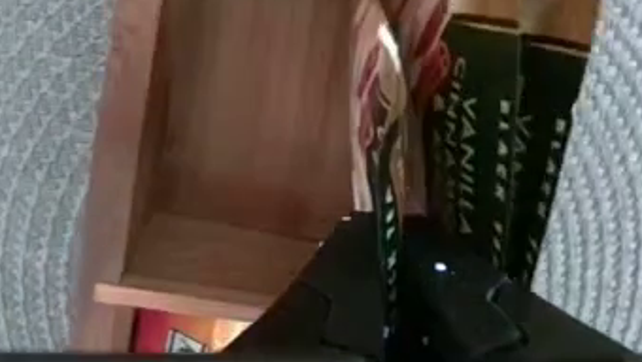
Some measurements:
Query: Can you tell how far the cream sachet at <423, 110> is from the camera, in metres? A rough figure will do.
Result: 0.10 metres
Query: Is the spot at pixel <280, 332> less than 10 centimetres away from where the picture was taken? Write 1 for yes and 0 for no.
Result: 1
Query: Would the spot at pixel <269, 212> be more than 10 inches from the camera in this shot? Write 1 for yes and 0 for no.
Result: 0
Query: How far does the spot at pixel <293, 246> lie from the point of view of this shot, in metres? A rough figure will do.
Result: 0.15 metres
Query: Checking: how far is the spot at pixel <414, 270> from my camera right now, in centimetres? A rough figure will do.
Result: 8 centimetres
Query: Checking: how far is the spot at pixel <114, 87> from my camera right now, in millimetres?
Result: 114 millimetres
